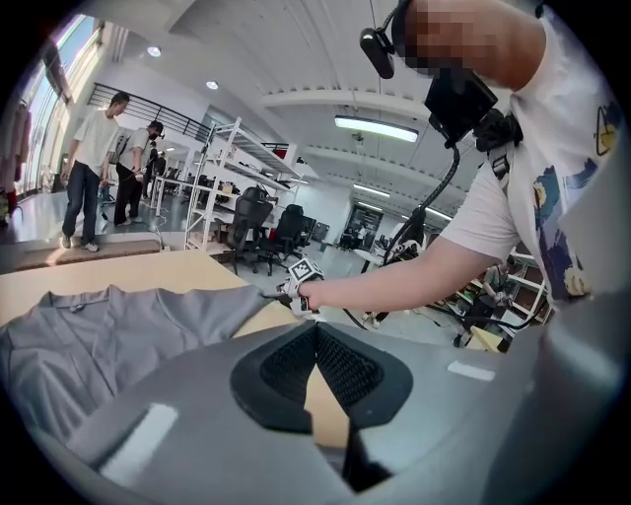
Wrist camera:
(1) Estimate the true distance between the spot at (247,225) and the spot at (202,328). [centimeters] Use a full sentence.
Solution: The spot at (202,328) lies at a distance from the spot at (247,225) of about 164.3 centimeters.
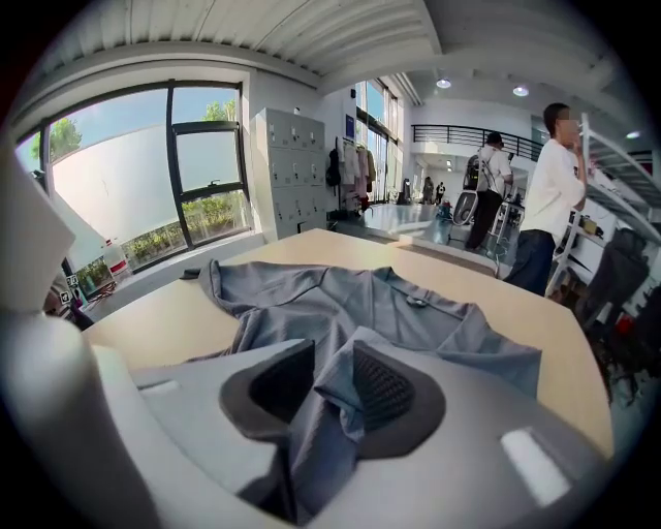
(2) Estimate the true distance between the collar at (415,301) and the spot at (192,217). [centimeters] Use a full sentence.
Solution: The spot at (192,217) lies at a distance from the collar at (415,301) of about 244.5 centimeters.
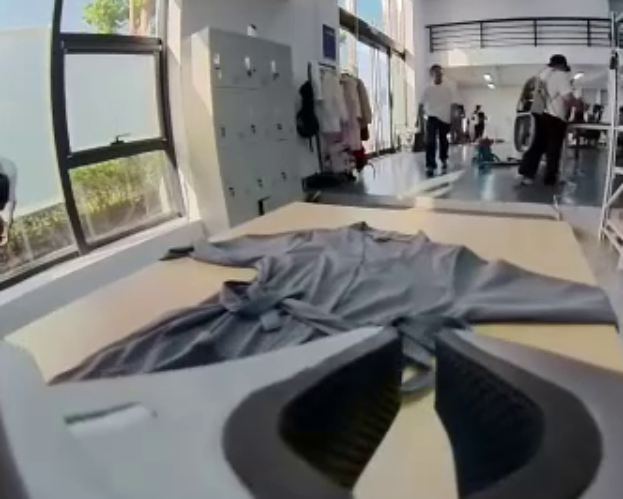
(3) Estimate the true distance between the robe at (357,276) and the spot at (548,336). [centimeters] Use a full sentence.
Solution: The spot at (548,336) lies at a distance from the robe at (357,276) of about 35.3 centimeters.
